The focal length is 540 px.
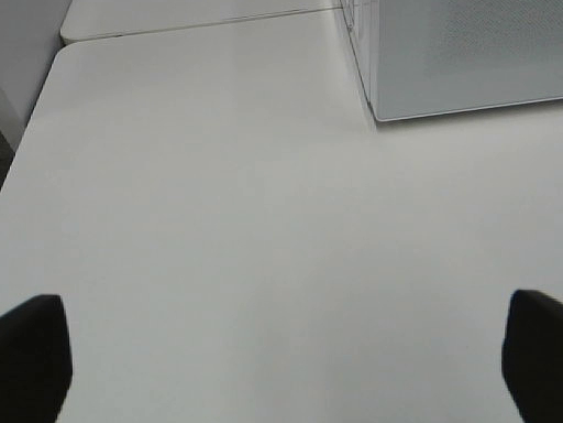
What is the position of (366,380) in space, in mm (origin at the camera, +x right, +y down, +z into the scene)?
(57, 112, 367)

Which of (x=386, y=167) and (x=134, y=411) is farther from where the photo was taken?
(x=386, y=167)

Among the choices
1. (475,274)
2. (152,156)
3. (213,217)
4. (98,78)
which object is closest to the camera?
(475,274)

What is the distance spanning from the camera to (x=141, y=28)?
27.83 inches

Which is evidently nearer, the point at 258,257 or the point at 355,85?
the point at 258,257

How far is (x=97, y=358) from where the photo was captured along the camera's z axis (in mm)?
402

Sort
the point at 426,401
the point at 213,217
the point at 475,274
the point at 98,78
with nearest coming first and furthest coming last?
1. the point at 426,401
2. the point at 475,274
3. the point at 213,217
4. the point at 98,78

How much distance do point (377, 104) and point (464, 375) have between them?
251 mm

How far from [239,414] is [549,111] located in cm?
38.5

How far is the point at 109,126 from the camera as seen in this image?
58.1 cm

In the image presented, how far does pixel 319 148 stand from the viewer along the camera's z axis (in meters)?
0.519

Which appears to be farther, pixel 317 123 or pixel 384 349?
pixel 317 123

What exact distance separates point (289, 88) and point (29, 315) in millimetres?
505

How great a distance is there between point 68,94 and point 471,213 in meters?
0.462

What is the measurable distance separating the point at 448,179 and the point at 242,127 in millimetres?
210

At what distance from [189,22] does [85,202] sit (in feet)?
1.012

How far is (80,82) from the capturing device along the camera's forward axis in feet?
2.109

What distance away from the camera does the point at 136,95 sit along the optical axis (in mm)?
612

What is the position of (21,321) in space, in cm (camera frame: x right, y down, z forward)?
(-4.8, 2.0, 10.3)

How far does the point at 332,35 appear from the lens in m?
0.637

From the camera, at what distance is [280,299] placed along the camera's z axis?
1.363 ft

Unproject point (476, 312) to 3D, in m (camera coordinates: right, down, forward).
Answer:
(0.138, 0.071, 0.389)

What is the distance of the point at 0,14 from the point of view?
584 mm
